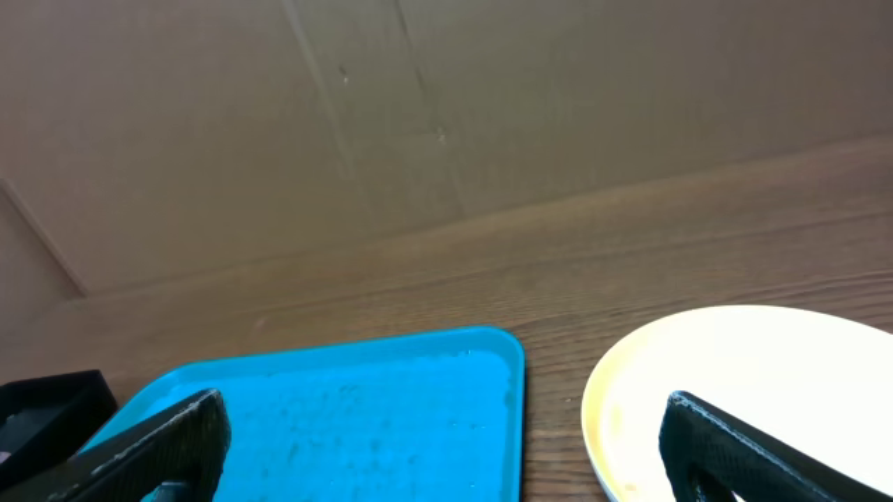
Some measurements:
the tray seen at 380,419 lateral offset	2.0 in to the left
measured depth of the tray seen at 380,419	13.8 in
